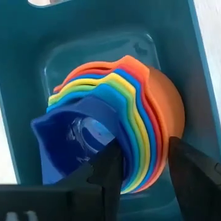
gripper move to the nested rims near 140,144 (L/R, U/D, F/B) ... 0.5 centimeters to the left, 0.8 centimeters up, 1.2 centimeters back.
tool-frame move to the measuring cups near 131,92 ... 0.9 centimeters to the left, 3.1 centimeters up, 0.4 centimeters back.
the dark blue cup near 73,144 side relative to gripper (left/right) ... Left.
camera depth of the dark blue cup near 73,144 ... 11.4 centimeters.
